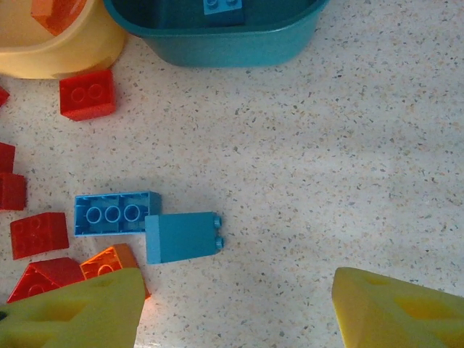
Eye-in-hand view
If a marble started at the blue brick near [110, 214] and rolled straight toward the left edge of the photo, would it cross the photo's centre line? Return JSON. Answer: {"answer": "no"}
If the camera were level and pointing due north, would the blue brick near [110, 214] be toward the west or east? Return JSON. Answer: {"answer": "west"}
